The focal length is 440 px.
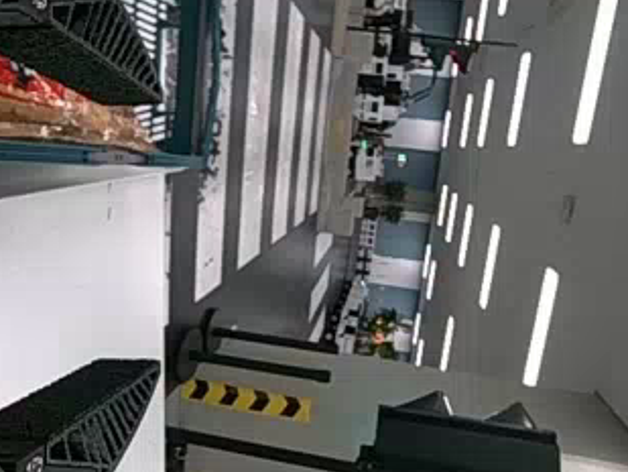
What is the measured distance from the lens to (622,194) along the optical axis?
2984mm

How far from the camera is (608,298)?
2.99m

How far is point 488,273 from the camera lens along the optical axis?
20.654 feet

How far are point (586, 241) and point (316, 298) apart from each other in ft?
16.13

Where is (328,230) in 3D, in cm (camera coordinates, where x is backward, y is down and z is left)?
(-692.4, -8.0, -22.7)

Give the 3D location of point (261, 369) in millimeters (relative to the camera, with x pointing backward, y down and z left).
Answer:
(-2554, 767, 302)

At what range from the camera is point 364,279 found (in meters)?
14.42

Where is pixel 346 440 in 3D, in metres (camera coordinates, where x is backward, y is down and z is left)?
(-2.599, 1.207, -0.193)

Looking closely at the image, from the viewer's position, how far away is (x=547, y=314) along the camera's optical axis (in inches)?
158.35

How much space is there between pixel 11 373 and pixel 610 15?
4545 millimetres

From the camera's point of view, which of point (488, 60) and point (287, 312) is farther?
point (488, 60)

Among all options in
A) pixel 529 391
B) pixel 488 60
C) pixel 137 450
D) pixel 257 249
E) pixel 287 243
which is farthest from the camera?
pixel 488 60

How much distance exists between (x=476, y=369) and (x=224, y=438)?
17.639 ft

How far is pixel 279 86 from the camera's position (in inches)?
151.27

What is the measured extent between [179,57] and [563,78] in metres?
4.99

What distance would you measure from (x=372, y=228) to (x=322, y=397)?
11760 millimetres

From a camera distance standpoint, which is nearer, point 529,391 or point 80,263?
point 80,263

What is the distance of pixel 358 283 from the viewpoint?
527.59 inches

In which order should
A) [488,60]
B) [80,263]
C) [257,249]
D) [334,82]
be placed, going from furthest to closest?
[488,60]
[334,82]
[257,249]
[80,263]

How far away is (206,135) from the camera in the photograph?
47.9cm

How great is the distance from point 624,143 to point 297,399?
2864 mm

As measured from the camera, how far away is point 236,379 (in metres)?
2.79

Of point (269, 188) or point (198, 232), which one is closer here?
point (198, 232)
